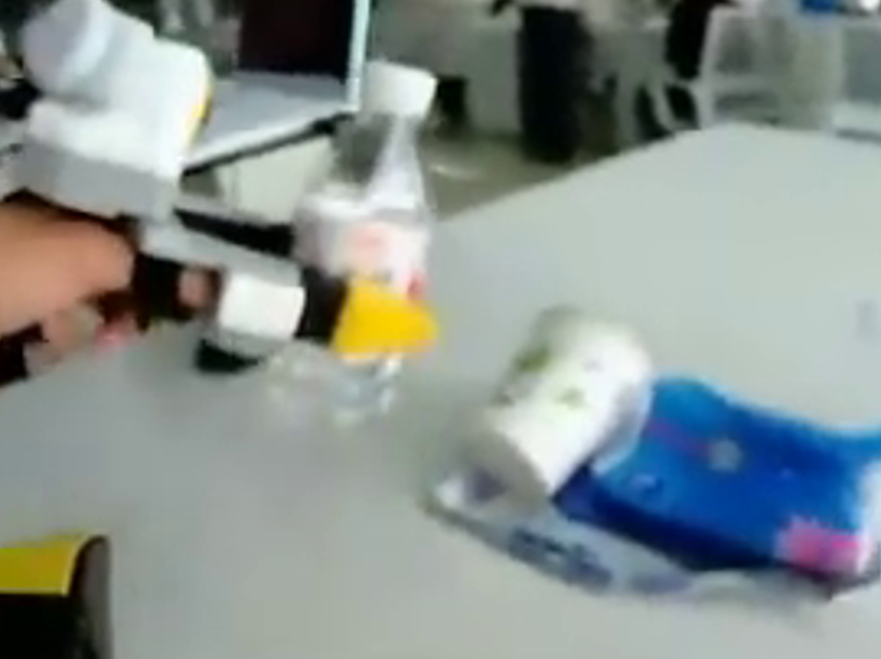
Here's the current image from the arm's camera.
- To swap the places of the white cap at pixel [396, 89] and the paper cup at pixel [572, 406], which way in the image must the paper cup move, right or left? Answer in JSON.
- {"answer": "left"}
- Which horizontal direction in the camera image points from the paper cup toward the white cap at pixel [396, 89]: left or right? Answer in JSON.
- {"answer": "left"}
